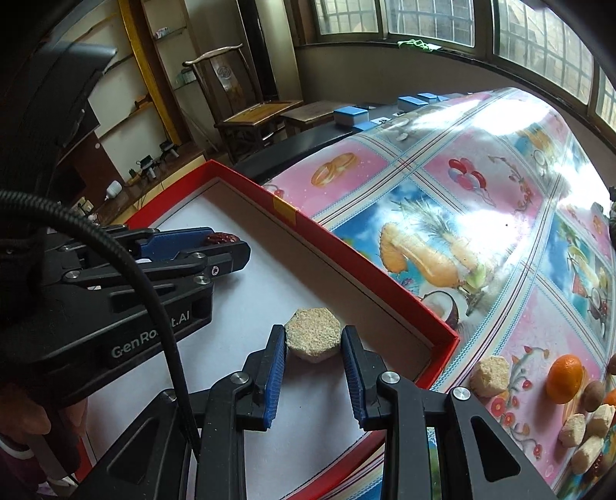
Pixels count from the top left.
> So is point (x=183, y=172) further from the camera than 0.8 meters, would you say?
Yes.
> So is point (x=384, y=249) further from the camera than 0.2 meters, would you say?
No.
> So is point (x=236, y=296) further from the camera than 0.08 meters, would you say?
Yes.
> So is point (x=194, y=121) further from the camera than 0.77 meters, would you say?
Yes.
> So is point (x=140, y=114) further from the camera than 0.4 meters, would you say?
Yes.
